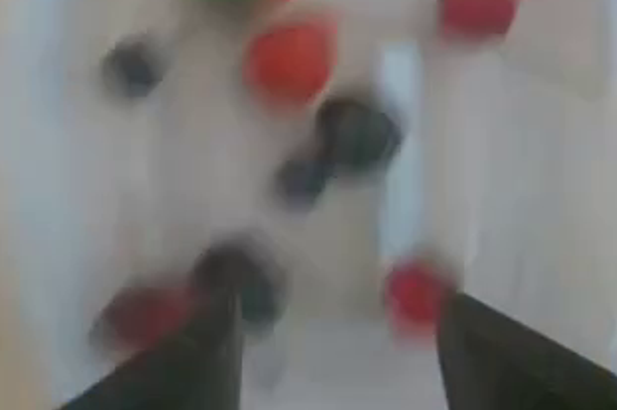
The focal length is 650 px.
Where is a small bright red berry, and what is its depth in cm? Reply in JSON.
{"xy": [479, 2], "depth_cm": 18.9}
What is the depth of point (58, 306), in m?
0.171
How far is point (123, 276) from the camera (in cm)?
17.5
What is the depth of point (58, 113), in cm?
17.0
